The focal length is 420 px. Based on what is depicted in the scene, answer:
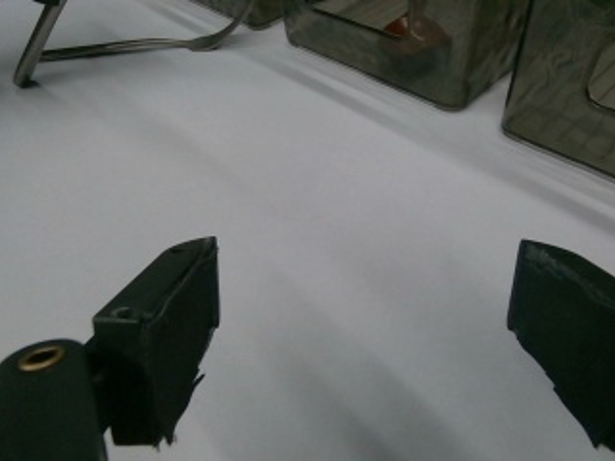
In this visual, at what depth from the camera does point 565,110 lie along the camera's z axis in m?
0.18

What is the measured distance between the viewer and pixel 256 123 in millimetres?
241

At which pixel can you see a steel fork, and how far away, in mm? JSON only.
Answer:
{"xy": [141, 45], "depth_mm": 325}

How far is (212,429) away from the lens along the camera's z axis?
0.14 m

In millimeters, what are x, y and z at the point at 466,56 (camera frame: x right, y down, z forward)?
(79, -87, 205)

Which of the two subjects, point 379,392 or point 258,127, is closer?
point 379,392

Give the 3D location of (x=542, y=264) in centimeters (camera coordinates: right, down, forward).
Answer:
(4.9, 0.7, 8.5)

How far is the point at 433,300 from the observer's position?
0.15 meters

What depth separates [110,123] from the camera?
266 mm

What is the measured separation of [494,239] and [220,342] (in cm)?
11.3

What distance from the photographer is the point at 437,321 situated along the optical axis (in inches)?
5.71

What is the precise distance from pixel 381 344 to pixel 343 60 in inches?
7.56

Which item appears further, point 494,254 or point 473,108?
point 473,108

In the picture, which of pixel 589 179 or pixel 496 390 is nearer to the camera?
pixel 496 390

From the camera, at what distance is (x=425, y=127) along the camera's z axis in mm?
218

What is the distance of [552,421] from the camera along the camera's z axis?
0.390 ft

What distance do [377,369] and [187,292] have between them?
0.08 meters

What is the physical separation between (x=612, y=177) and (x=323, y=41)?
183mm
